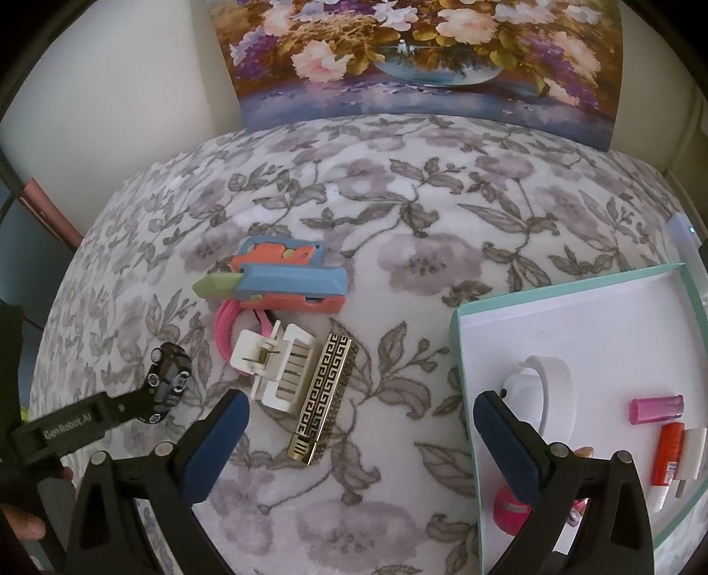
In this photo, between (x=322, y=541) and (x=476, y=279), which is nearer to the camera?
(x=322, y=541)

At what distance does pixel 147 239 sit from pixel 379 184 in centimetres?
32.3

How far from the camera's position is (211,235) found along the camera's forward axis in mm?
243

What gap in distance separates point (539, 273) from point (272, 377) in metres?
0.199

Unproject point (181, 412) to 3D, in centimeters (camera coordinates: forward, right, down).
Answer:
(17.6, -14.3, 8.1)

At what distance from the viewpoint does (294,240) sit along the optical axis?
0.206 m

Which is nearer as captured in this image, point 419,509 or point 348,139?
point 419,509

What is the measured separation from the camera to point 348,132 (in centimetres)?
29.6

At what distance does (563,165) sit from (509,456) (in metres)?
0.332

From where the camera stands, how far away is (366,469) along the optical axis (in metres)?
0.143

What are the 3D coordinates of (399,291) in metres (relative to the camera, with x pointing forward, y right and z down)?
(0.188, 0.028, -0.014)

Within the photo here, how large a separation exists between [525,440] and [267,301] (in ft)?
0.515

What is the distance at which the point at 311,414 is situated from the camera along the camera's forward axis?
5.66 inches

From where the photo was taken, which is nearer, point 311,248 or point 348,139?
point 311,248

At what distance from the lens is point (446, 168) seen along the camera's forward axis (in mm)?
238

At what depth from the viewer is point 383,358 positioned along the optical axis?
0.170 meters

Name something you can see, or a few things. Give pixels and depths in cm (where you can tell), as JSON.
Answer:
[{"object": "blue-orange toy", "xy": [288, 283], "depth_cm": 15.5}, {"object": "pink toy", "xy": [511, 509], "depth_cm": 9.1}, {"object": "teal-rimmed white tray", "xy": [575, 319], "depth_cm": 15.0}, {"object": "pink band", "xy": [224, 327]}, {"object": "white band", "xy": [549, 389]}, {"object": "pink tube", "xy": [657, 409]}]

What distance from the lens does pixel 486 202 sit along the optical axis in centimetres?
21.0
